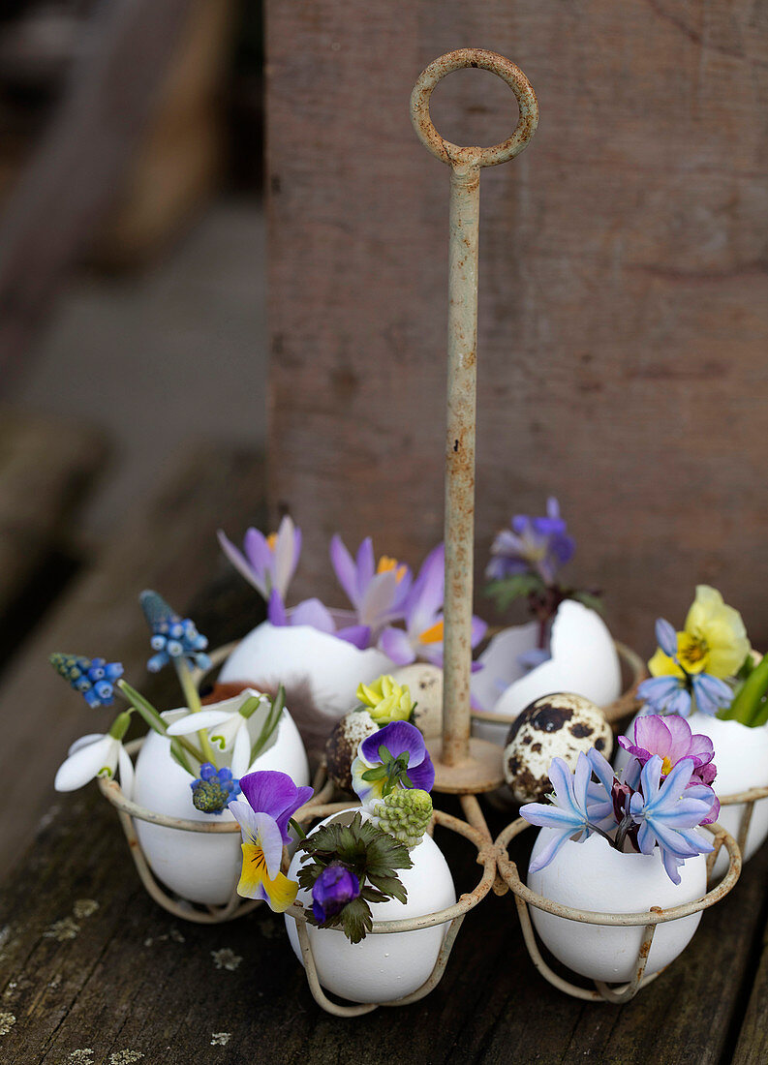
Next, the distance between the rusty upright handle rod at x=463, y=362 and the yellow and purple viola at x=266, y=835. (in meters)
From the rusty upright handle rod at x=463, y=362 to the yellow and purple viola at x=266, y=835 it is 0.131 meters.
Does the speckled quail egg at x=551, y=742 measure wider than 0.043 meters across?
No.
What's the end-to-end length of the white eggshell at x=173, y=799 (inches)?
In real life, the white eggshell at x=173, y=799 is about 2.1 inches long.
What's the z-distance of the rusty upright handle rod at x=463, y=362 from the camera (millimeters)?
From the lens, the rusty upright handle rod at x=463, y=362 is about 423 millimeters away.
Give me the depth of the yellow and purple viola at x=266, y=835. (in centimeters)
The yellow and purple viola at x=266, y=835 appears at a camera distance of 38.7 centimeters.
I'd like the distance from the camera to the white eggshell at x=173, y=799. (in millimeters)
The depth of the white eggshell at x=173, y=799 is 436 millimeters.
